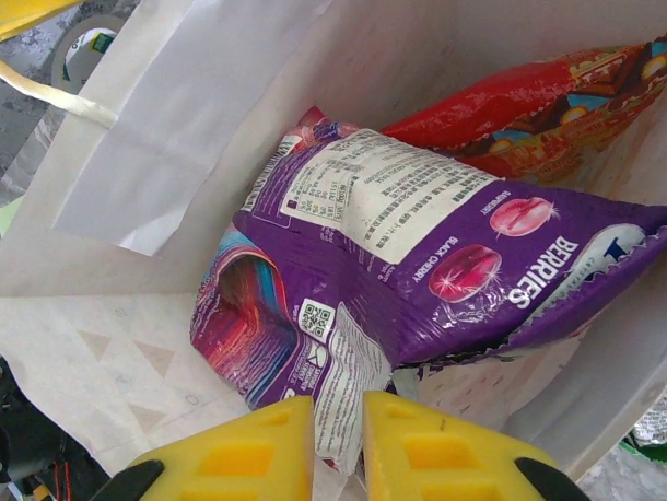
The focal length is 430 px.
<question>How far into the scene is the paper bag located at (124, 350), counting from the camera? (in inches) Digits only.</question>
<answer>5.5</answer>
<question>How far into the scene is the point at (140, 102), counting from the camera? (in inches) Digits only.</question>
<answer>4.7</answer>
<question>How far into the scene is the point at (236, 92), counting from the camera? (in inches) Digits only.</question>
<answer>5.7</answer>
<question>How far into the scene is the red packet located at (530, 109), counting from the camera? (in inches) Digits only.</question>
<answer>6.2</answer>
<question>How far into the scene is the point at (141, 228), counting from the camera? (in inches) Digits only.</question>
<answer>5.7</answer>
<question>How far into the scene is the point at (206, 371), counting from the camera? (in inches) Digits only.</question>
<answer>6.2</answer>
